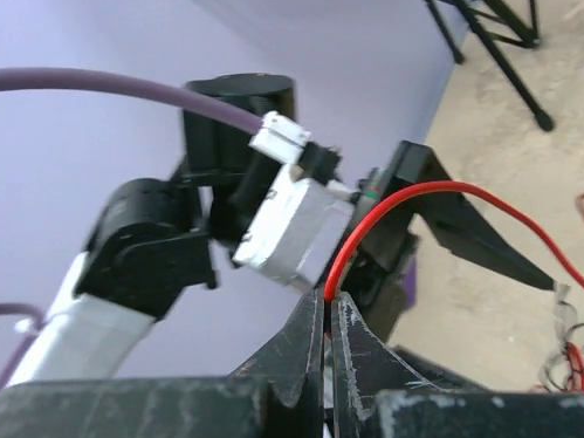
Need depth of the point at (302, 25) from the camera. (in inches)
Roughly 29.0 in.

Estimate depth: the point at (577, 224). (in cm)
Roughly 47.9 cm.

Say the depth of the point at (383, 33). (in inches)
Roughly 31.4 in.

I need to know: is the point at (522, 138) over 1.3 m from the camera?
Nope.

